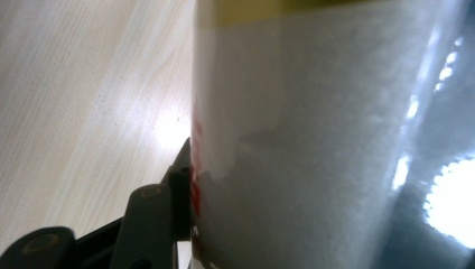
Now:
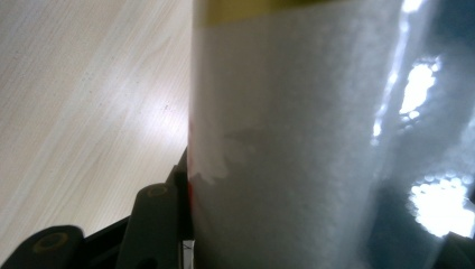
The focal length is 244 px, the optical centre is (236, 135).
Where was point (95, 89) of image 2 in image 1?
[109, 110]
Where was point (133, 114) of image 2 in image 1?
[148, 130]
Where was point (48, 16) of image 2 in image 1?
[58, 45]
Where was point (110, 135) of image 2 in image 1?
[127, 153]
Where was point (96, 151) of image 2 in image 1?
[116, 171]
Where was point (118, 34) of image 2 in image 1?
[124, 53]
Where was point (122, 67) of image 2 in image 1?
[132, 86]
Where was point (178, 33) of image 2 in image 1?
[182, 45]
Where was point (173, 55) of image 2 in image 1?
[179, 67]
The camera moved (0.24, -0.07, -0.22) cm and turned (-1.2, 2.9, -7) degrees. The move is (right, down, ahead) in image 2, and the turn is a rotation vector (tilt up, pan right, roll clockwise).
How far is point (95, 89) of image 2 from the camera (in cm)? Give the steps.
In image 1: (109, 110)
Lens distortion: small
Corrected for the turn = (109, 110) rotated by (1.2, -2.9, 7) degrees = (97, 88)
Parallax in x = 97 - 95 = 2 px, too small to triangulate
Depth by eye: about 19.1 cm
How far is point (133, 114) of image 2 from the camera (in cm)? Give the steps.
In image 1: (148, 130)
Lens distortion: small
Corrected for the turn = (148, 130) rotated by (1.2, -2.9, 7) degrees = (135, 113)
Parallax in x = 135 - 133 = 2 px, too small to triangulate
Depth by eye: about 25.0 cm
